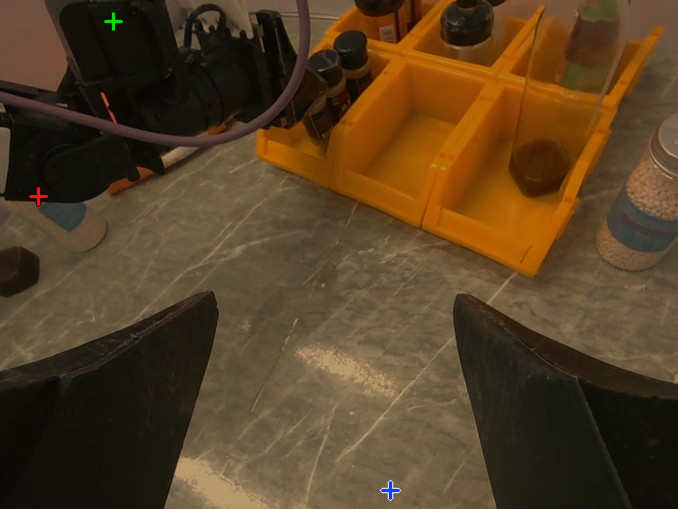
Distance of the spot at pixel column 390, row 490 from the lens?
34.8 cm
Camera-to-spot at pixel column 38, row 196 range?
28.5 cm
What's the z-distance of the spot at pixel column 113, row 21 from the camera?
25.8 cm
